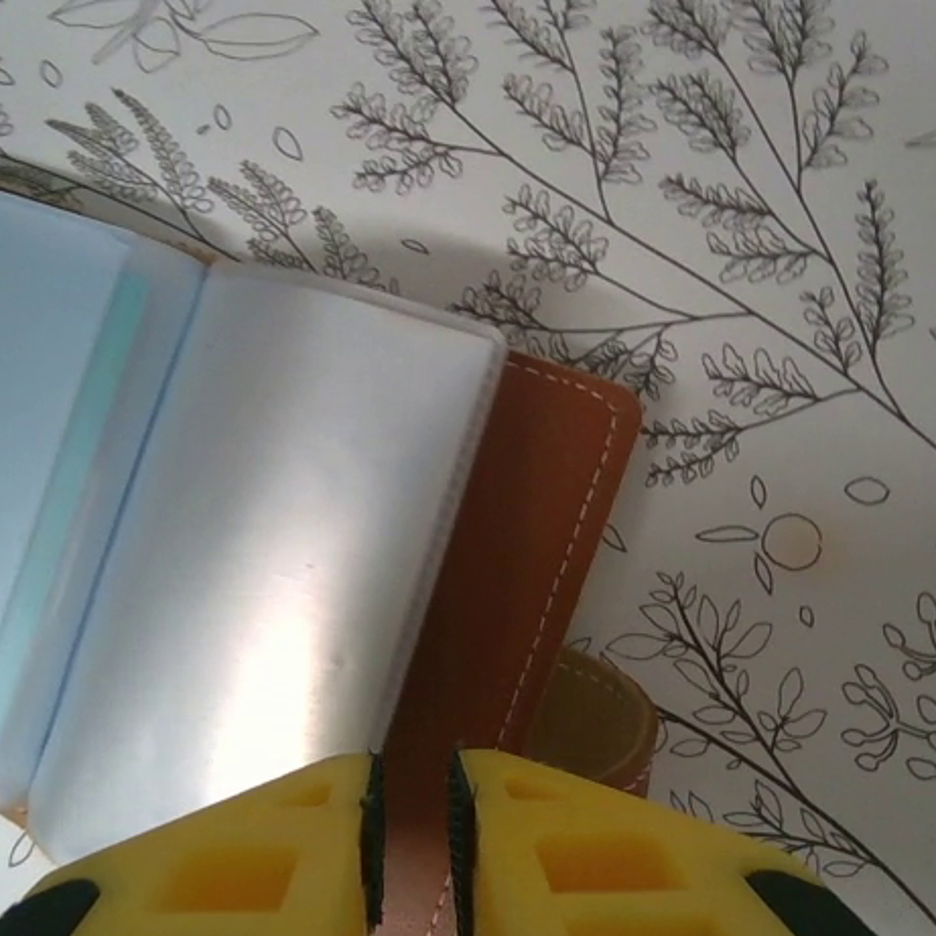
- How far does the brown cover @ <535, 549> sit to either side of the jaws?
- right: 19 millimetres
- What is the vertical displacement of the brown cover @ <535, 549> from the gripper axis in the tool frame?
- up: 11 millimetres
- What distance along the pointing axis separates the jaws from the brown cover @ <535, 549>?
- 37 millimetres
